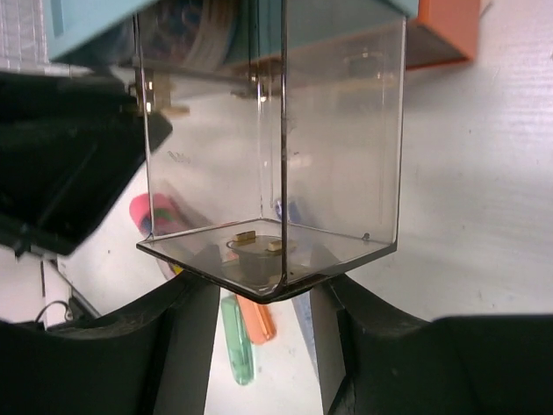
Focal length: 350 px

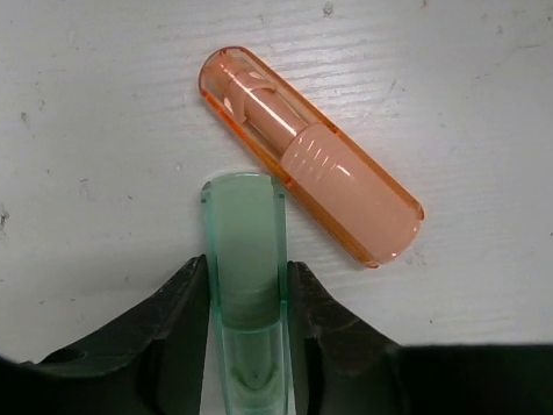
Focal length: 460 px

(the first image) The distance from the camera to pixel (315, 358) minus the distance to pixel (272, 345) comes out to -24 cm.
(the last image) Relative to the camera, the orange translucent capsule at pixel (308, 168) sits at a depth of 14 cm.
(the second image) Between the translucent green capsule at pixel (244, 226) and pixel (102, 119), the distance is 6 cm.
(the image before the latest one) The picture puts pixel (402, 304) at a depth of 21 cm.
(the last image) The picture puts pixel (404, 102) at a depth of 15 cm.
